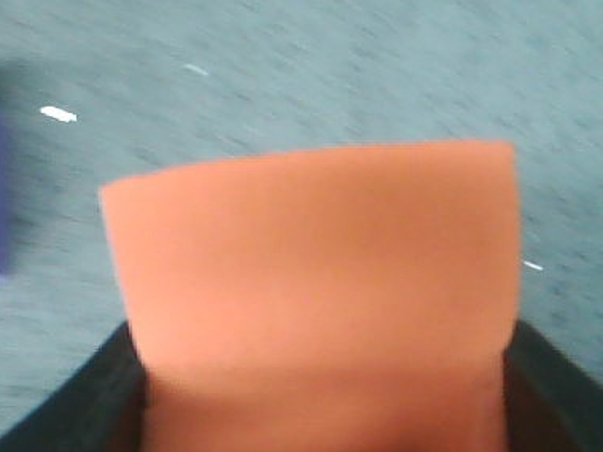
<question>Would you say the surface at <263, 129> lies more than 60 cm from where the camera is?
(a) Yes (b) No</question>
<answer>(b) No</answer>
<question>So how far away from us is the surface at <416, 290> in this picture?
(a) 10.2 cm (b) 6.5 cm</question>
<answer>(a) 10.2 cm</answer>
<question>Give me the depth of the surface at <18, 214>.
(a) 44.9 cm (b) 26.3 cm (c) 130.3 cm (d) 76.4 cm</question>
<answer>(b) 26.3 cm</answer>
